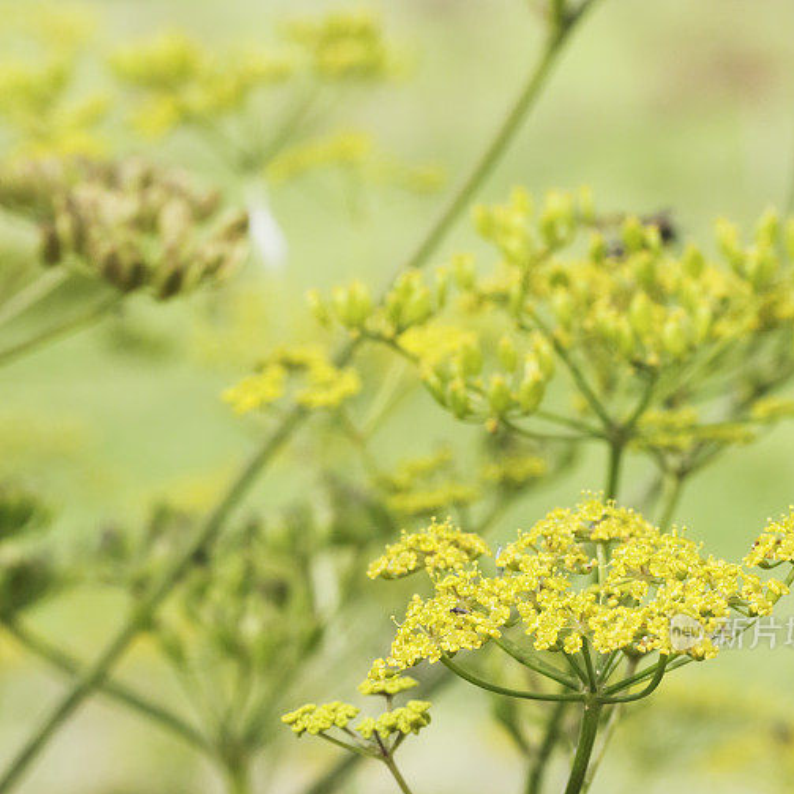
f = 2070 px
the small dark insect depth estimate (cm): 35.2
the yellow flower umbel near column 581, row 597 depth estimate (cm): 23.6
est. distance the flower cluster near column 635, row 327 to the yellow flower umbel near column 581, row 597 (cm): 7.4
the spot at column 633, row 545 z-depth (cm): 24.3
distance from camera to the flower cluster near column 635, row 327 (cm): 29.7
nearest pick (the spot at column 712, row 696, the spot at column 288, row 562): spot at column 288, row 562
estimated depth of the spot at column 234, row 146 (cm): 43.2
